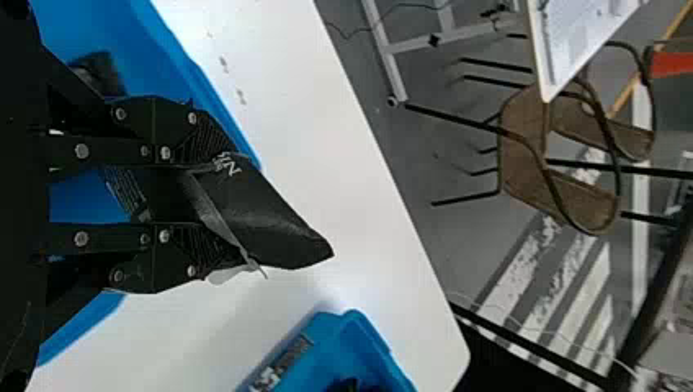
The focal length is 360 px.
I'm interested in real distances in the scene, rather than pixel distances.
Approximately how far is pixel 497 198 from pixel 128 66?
230.4 centimetres

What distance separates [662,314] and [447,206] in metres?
0.978

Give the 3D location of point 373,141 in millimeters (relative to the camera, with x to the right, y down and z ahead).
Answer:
(39, -78, 515)

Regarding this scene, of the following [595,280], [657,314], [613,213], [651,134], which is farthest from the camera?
[595,280]

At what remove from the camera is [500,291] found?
2.540 metres

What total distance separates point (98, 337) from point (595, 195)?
1.731 metres

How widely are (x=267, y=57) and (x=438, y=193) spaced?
1606 millimetres

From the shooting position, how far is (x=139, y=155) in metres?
0.128

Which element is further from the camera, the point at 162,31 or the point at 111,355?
the point at 111,355

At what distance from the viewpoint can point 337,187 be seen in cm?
48.8

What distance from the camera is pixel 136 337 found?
0.359m

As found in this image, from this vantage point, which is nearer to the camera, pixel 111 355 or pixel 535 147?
pixel 111 355

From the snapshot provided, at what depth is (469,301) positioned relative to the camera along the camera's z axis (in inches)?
89.62

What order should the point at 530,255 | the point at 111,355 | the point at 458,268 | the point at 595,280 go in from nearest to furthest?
the point at 111,355, the point at 458,268, the point at 530,255, the point at 595,280

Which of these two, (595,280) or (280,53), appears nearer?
(280,53)

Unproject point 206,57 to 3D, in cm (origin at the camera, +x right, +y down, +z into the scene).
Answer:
(-14.1, -13.8, 35.4)

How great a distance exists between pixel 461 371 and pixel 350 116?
65.5 centimetres

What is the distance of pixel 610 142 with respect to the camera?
4.765 ft

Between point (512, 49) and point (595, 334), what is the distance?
3948 mm

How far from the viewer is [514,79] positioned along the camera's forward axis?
6.969ft

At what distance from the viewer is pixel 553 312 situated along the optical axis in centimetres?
326.0

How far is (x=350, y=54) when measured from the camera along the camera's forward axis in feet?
4.547

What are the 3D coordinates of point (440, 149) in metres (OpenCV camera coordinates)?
(0.484, -0.235, 1.833)
